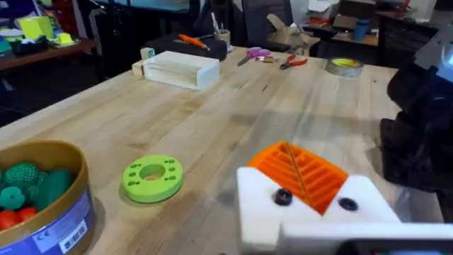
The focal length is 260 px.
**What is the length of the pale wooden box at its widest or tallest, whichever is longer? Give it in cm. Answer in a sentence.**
My estimate is 21.1cm.

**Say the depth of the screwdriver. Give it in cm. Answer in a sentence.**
The screwdriver sits about 85.4cm away.

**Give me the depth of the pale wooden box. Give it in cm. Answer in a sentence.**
It's 68.8cm away.

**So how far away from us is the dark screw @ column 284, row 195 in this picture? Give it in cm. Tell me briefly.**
Around 11.2cm.

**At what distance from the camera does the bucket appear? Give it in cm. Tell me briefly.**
Roughly 24.3cm.

